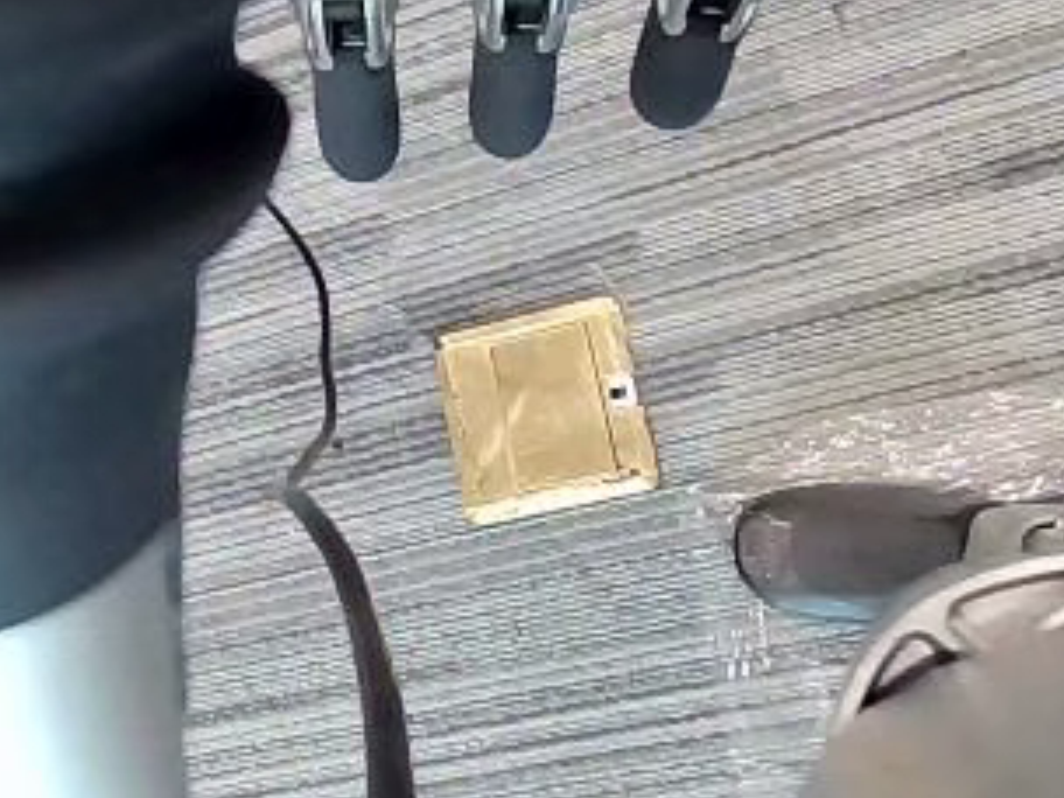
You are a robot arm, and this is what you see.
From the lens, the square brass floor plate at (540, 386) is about 58.1 cm away.
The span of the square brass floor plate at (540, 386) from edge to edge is 10.7 cm.
